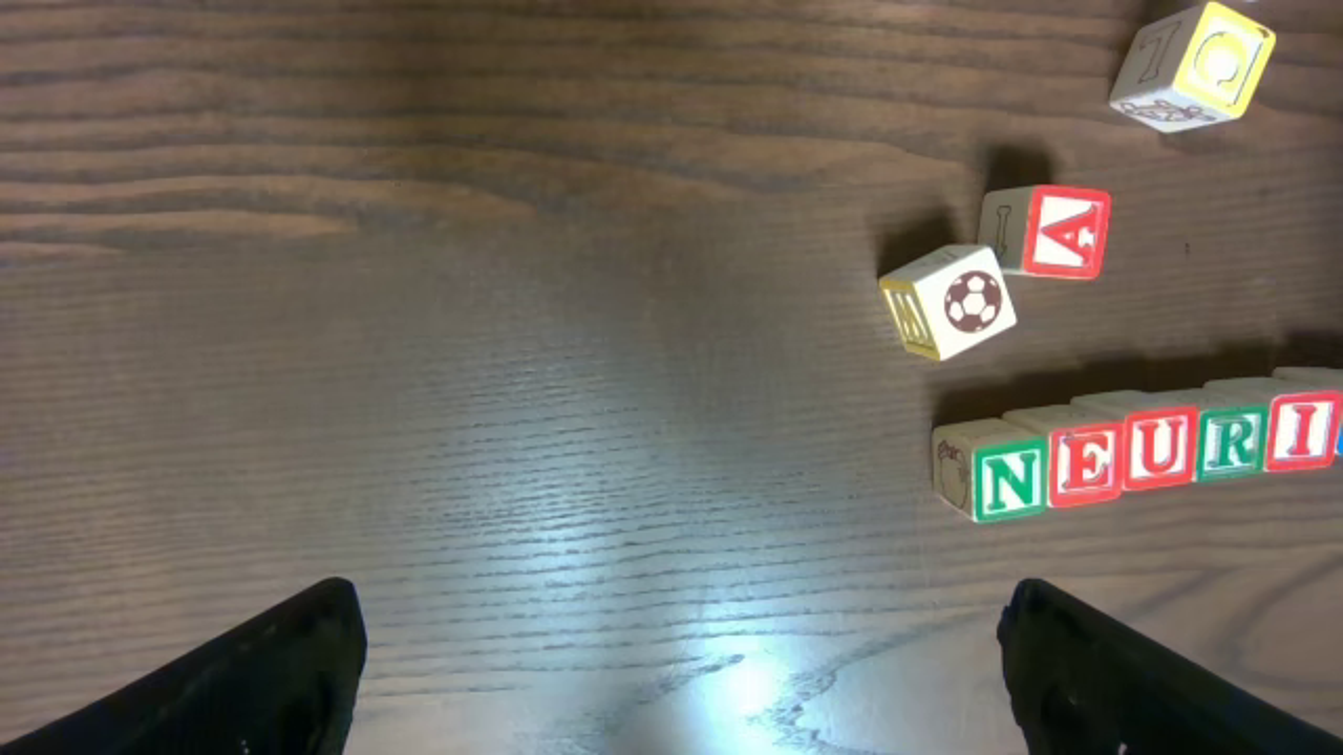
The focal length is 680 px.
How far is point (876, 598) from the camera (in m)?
0.28
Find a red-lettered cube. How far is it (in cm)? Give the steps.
Pixel: (1041, 221)
Opposite edges: (1039, 276), (1047, 184)
Size in the image = √((1047 - 1039)² + (276 - 184)²) = 92 px
Real size ≈ 3.1 cm
Depth = focal length · real size / size in the image = 680 · 3.1 / 92 = 22.9 cm
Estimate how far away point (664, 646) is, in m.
0.27
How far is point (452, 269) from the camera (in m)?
0.24
